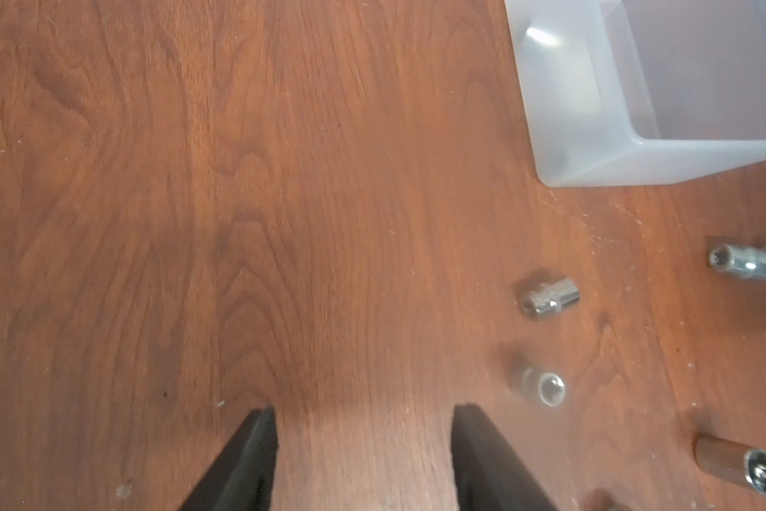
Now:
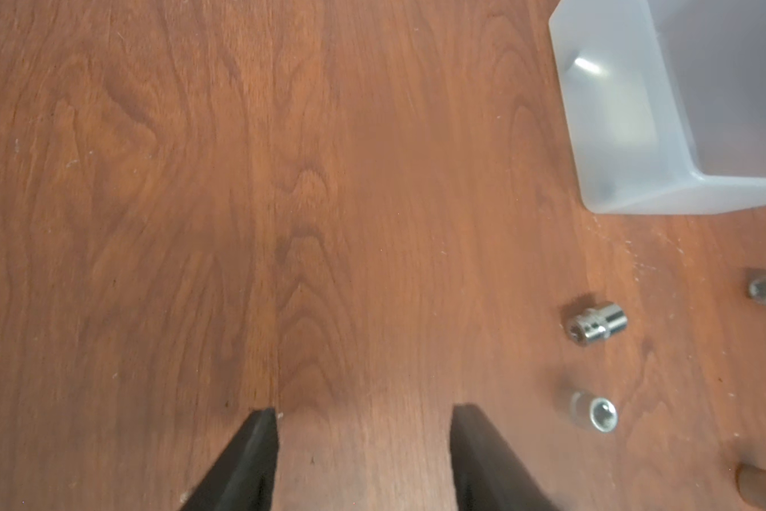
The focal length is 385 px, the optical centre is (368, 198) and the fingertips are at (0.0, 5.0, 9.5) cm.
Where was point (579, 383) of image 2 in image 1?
[532, 359]
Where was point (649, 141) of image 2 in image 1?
[596, 110]
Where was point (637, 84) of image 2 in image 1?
[583, 53]
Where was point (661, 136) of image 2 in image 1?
[604, 104]
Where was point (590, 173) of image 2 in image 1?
[544, 146]
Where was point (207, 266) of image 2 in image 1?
[143, 254]
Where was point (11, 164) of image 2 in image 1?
out of view
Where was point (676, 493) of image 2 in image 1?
[632, 465]
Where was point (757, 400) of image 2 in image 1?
[716, 369]
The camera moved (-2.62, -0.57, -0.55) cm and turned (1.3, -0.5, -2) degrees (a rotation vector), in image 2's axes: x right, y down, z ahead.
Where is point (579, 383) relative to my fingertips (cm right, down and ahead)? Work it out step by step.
In image 1: (532, 359)
Lens distortion: small
Corrected for the turn = (532, 359) rotated by (-1.3, 0.5, 2) degrees = (532, 376)
Parallax in x = 532 − 579 = -47 px
Pixels from centre = 532 − 368 = 164 px
Depth = (focal length × move right − pixels from centre × move ahead) / parallax = (385 × (-2.62) − 164 × (-0.55)) / (-47) = (-1008.7 − (-90.2)) / (-47) = -918.5 / (-47) = 19.5 cm
Right of the camera ≈ 10.7 cm
Down from the camera ≈ 8.8 cm
Offset = (right, down, depth) − fingertips = (10.7, 8.8, 19.5) − (0.0, 5.0, 9.5) = (10.7, 3.8, 10.0) cm
Between the fingers? no
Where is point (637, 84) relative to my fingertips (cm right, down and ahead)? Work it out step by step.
In image 1: (583, 53)
Lens distortion: small
Corrected for the turn = (583, 53) rotated by (-1.3, 0.5, 2) degrees = (590, 70)
Parallax in x = 590 − 637 = -47 px
Pixels from centre = 590 − 368 = 222 px
Depth = (focal length × move right − pixels from centre × move ahead) / parallax = (385 × (-2.62) − 222 × (-0.55)) / (-47) = (-1008.7 − (-122.1)) / (-47) = -886.6 / (-47) = 18.9 cm
Right of the camera ≈ 13.3 cm
Down from the camera ≈ -5.2 cm
Offset = (right, down, depth) − fingertips = (13.3, -5.2, 18.9) − (0.0, 5.0, 9.5) = (13.3, -10.2, 9.4) cm
Between the fingers? no
